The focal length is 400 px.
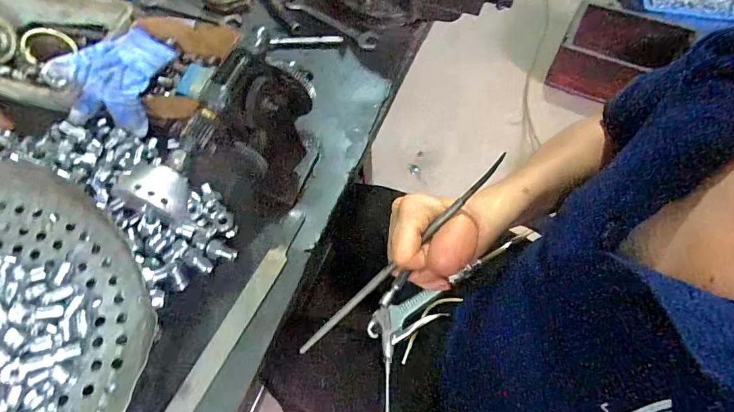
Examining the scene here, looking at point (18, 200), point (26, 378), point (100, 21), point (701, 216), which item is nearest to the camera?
point (701, 216)

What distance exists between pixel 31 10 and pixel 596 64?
140.1cm

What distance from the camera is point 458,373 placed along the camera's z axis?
500 mm

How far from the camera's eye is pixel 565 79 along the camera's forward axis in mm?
1300

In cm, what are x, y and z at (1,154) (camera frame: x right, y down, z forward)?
(-45.4, -6.5, 50.0)

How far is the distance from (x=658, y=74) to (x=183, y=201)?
0.412 metres

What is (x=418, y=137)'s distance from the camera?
1.250 meters

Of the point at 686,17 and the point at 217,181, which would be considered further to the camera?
the point at 686,17

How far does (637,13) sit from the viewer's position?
1.372 meters

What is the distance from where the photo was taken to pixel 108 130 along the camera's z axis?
0.518 meters

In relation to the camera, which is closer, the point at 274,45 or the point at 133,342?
the point at 133,342

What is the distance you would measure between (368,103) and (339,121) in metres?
0.056

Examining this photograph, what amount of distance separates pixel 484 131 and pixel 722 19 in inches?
35.85

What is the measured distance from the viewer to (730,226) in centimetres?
17.3

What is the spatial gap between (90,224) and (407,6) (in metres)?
0.512

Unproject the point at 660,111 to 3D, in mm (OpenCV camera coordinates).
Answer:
(268, -86, 369)

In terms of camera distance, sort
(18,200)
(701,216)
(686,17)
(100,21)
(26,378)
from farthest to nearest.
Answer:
(686,17), (100,21), (18,200), (26,378), (701,216)

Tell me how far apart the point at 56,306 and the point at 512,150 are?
1.204 meters

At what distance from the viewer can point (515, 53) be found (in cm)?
168.4

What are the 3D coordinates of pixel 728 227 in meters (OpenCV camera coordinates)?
(0.156, 0.009, 0.174)

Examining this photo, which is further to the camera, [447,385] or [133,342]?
[447,385]

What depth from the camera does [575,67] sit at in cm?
128.1

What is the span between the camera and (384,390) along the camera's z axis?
1.706 ft
